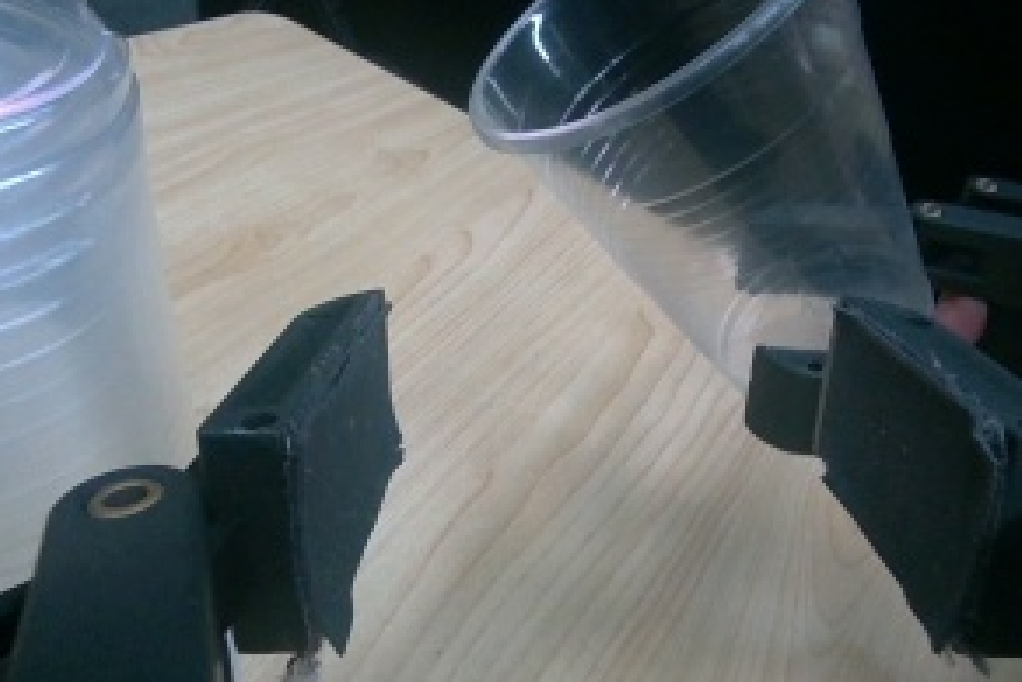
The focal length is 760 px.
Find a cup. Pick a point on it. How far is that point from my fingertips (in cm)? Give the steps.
Where the fingertips would meet: at (608, 369), depth: about 11.2 cm
Cup: at (677, 85), depth: about 10.6 cm
Ahead = object depth - fingertip depth = 10.6 - 11.2 = -0.6 cm
Right of the fingertips: about 0.9 cm
Down from the fingertips: about -4.0 cm
Total distance = sqrt(ahead^2 + right^2 + down^2) = sqrt((-0.6)^2 + 0.9^2 + (-4.0)^2) = 4.1 cm
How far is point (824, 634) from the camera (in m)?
0.267
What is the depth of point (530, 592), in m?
0.251
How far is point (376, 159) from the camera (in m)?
0.420
